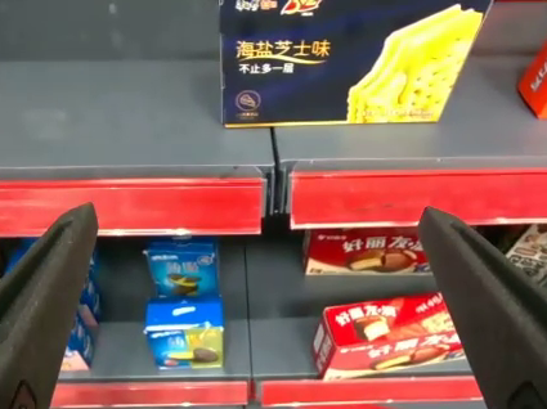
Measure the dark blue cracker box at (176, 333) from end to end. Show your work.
Actual size ≈ 9.5 cm
Opposite edges: (146, 334), (222, 332)
Size in pixels = √((222 - 146)² + (334 - 332)²) = 76 px
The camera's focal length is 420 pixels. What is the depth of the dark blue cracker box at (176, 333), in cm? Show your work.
Depth = focal length · actual size / size in pixels = 420 · 9.5 / 76 = 52.5 cm
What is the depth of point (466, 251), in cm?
10.2
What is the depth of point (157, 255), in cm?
59.4
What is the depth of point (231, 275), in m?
0.704
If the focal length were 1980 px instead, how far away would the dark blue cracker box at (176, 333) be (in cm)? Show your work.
Depth = focal length · actual size / size in pixels = 1980 · 9.5 / 76 = 247.5 cm
